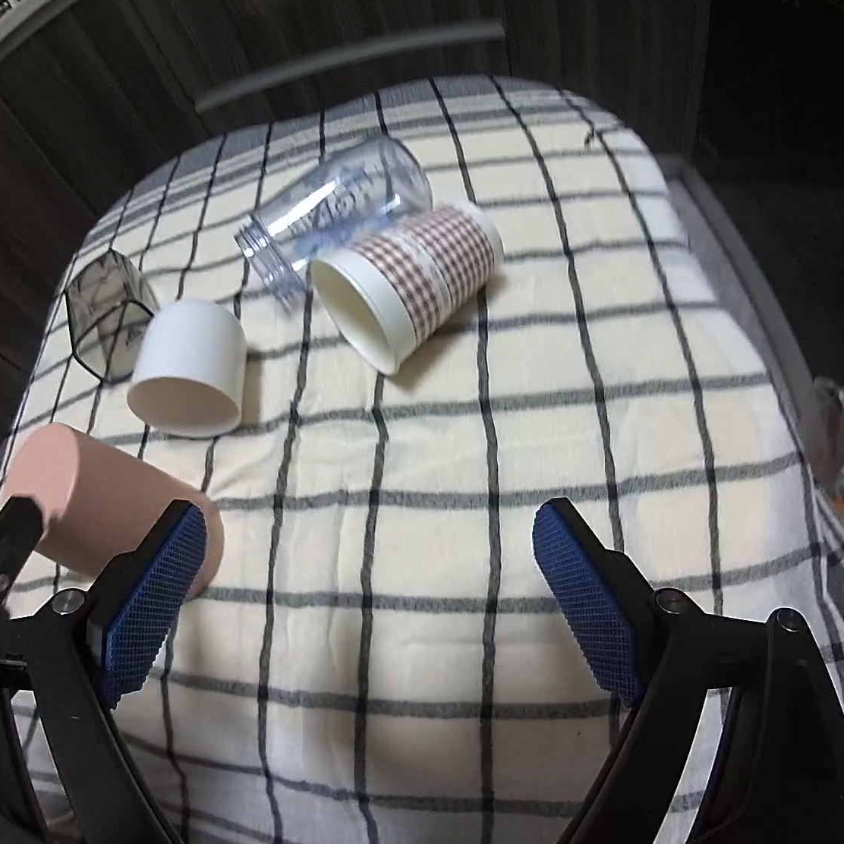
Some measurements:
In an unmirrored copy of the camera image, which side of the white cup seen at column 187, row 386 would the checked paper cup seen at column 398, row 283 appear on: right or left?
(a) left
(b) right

b

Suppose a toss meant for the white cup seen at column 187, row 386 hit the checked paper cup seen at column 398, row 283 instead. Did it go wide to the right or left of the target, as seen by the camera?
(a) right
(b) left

a

